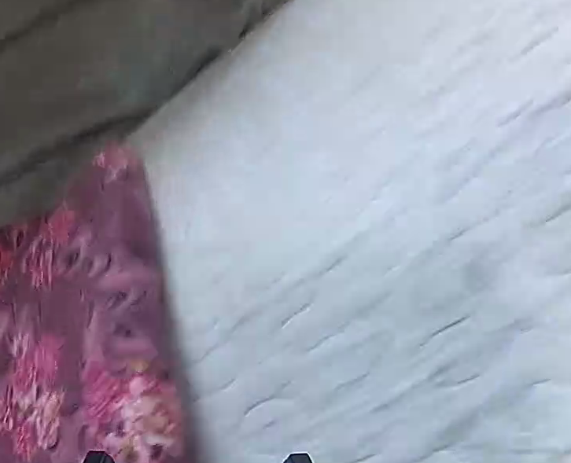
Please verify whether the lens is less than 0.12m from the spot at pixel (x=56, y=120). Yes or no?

No.

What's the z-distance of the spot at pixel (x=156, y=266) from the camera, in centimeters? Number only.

17.9

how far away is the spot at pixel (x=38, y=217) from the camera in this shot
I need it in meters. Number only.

0.248

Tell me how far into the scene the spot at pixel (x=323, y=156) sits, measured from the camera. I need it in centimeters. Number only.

17.8

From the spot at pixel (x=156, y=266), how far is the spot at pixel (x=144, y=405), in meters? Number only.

0.060

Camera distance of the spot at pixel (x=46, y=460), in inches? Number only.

5.9

